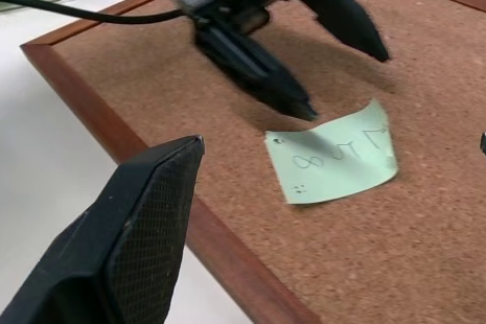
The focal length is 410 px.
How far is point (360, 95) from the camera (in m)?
0.26
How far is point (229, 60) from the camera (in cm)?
22.0
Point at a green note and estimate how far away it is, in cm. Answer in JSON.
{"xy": [336, 160], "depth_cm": 22.4}
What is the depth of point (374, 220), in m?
0.20
